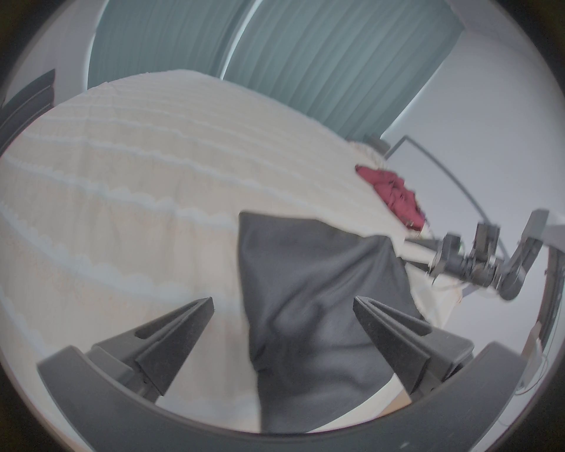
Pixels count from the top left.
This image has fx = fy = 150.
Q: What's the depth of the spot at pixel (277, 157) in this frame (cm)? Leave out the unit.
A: 29.5
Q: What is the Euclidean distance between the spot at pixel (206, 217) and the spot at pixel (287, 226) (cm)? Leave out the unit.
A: 8.4
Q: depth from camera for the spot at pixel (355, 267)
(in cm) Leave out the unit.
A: 18.1
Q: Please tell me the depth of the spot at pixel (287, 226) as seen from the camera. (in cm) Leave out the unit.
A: 16.6
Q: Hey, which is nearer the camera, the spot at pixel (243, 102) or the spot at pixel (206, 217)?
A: spot at pixel (206, 217)
